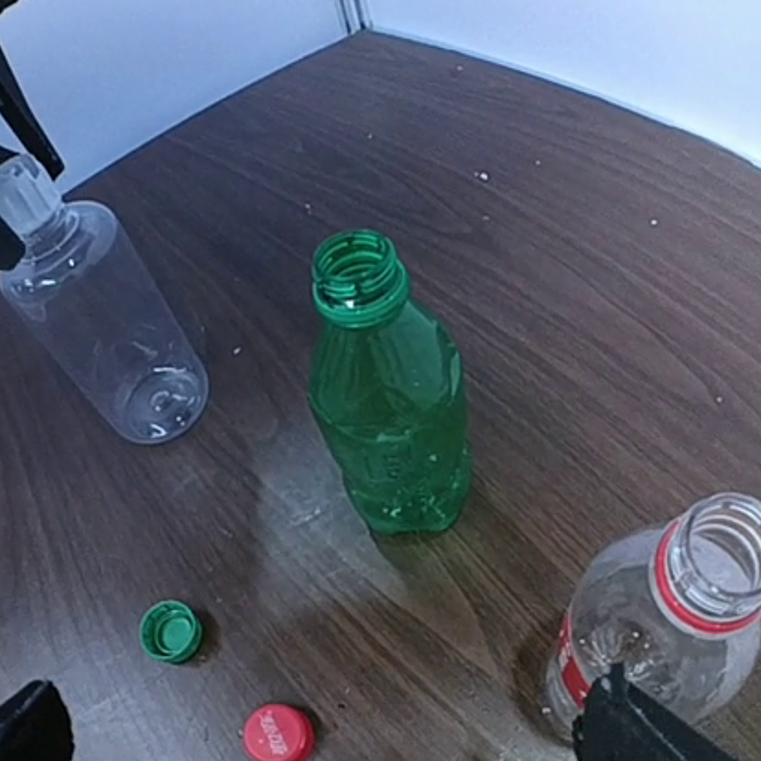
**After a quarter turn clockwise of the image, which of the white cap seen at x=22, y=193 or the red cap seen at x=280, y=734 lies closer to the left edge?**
the red cap

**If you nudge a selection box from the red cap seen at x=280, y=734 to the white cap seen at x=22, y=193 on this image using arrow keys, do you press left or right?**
left

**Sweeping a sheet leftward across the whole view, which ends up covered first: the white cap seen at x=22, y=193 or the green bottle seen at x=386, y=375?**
the green bottle

